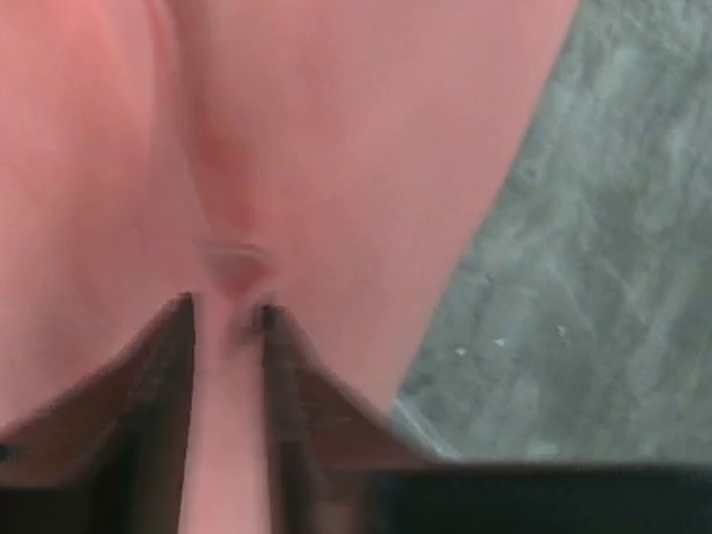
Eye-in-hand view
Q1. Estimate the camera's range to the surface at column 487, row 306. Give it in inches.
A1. 7.9

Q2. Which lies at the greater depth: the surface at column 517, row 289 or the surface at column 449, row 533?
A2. surface at column 517, row 289

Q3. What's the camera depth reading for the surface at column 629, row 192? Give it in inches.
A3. 7.8

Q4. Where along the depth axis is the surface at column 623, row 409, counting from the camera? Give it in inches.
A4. 8.5

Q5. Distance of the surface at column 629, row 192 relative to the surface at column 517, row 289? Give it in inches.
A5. 1.5

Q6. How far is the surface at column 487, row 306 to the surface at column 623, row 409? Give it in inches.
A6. 2.0

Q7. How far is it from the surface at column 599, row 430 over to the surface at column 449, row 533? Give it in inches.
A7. 7.7

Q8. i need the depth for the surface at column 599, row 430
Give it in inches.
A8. 8.5

